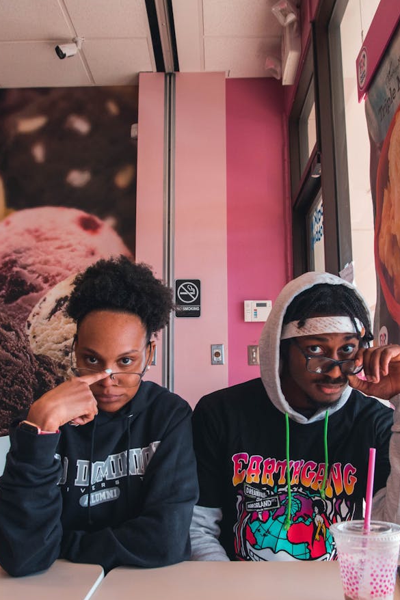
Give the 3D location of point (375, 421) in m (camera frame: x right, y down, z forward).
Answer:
(0.46, 0.32, 1.35)

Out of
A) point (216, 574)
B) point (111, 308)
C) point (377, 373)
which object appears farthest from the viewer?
point (111, 308)

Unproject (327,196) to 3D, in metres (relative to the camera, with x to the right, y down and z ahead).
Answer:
(0.62, -0.50, 2.58)

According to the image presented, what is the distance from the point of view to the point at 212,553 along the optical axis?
3.88 ft

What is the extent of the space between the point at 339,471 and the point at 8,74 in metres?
3.64

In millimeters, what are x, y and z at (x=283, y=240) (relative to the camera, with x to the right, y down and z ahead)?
(571, -402, 3617)

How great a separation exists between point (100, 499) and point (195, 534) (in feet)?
0.81

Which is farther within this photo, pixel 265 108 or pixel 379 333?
pixel 265 108

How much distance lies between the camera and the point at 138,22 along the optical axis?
3.32m

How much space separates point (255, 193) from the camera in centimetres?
367

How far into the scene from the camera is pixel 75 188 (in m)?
3.81

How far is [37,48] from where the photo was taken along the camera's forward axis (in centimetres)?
354

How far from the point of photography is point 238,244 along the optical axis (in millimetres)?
3607

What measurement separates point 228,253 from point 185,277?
0.33 meters

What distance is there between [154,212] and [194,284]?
22.9 inches

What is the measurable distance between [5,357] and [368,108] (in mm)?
2791

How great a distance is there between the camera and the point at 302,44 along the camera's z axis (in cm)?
309

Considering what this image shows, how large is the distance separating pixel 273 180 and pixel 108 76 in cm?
139

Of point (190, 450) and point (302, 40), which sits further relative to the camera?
point (302, 40)

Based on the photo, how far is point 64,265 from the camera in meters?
3.71

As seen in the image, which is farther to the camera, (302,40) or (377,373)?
(302,40)

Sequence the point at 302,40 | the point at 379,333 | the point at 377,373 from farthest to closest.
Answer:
the point at 302,40, the point at 379,333, the point at 377,373

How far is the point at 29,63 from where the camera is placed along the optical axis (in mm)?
3689
